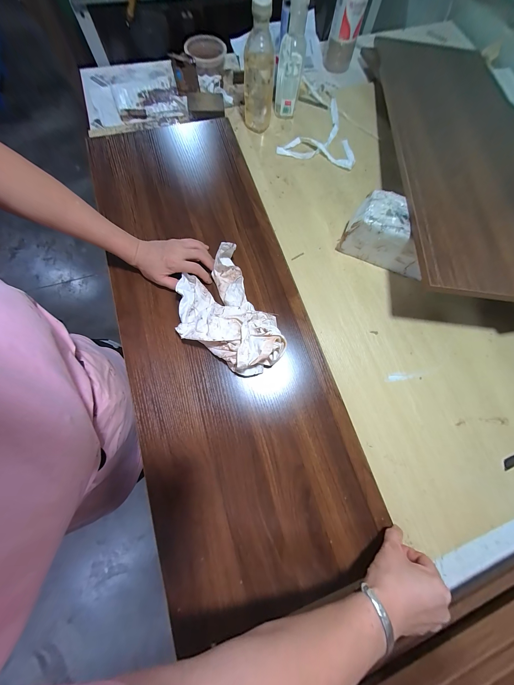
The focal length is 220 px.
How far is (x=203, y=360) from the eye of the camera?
0.394 metres

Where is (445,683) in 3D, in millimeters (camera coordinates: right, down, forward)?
(223, 403, 256)

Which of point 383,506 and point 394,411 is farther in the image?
point 394,411

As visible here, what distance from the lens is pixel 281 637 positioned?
215mm

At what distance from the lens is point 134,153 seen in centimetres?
51.0

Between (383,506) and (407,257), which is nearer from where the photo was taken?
(383,506)

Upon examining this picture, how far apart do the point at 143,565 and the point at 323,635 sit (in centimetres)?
129.4

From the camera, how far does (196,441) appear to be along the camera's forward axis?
14.31 inches

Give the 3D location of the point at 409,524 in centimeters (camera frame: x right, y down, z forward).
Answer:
(27.0, 32.2, 38.2)

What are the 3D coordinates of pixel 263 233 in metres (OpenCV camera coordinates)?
(0.014, -0.239, 0.475)

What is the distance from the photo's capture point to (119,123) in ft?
1.960

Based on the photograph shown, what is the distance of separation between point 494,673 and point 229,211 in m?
0.792

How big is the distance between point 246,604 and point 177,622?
9.5 cm

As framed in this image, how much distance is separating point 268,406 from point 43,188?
0.457 m

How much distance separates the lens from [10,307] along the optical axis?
0.713ft

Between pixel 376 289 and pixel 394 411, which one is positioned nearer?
pixel 394 411

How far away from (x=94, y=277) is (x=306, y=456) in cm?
171.6

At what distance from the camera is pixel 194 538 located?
32.0cm

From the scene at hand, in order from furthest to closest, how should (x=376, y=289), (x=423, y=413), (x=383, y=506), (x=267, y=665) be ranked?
(x=376, y=289), (x=423, y=413), (x=383, y=506), (x=267, y=665)

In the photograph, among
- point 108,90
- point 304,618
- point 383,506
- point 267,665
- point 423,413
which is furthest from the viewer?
point 108,90

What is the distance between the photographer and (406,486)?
403 millimetres

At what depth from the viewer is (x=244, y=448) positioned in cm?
36.5

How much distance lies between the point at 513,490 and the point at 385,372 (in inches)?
12.12
